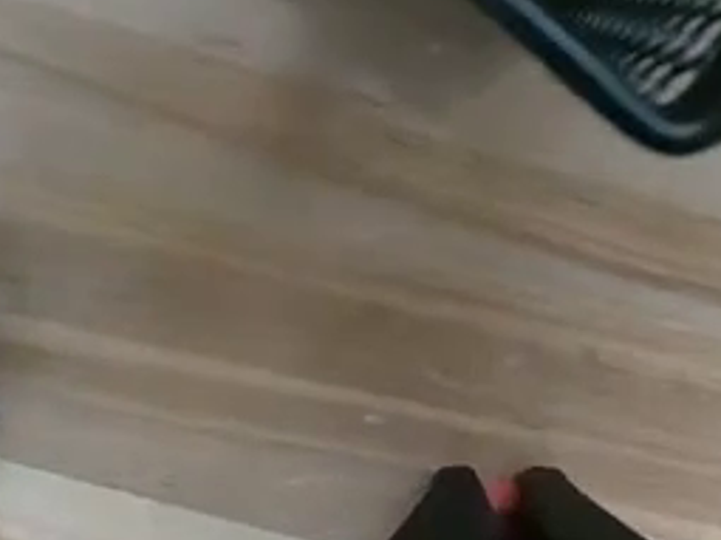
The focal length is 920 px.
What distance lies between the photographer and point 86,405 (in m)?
0.098

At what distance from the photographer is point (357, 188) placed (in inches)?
3.44

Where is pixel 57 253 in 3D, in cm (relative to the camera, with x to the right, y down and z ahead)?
(-2.9, -0.1, 9.2)

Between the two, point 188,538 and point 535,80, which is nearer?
point 535,80

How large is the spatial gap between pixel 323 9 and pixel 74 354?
43 mm

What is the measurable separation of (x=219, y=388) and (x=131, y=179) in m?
0.023

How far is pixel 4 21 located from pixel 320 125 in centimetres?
2.9

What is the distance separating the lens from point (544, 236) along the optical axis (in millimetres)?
88

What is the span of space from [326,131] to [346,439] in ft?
0.108

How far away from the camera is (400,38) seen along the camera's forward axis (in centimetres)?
8.2

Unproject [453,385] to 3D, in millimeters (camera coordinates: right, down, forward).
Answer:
(10, 12, 94)

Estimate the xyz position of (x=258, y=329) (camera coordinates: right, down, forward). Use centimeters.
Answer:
(-1.0, 0.6, 9.4)

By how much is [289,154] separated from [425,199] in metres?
0.013

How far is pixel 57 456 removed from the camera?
0.101 meters

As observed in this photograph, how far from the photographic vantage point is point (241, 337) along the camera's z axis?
94mm

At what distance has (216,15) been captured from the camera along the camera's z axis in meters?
0.083

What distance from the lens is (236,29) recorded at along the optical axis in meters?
0.083

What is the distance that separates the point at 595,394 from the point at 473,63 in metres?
0.036

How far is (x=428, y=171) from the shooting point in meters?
0.086
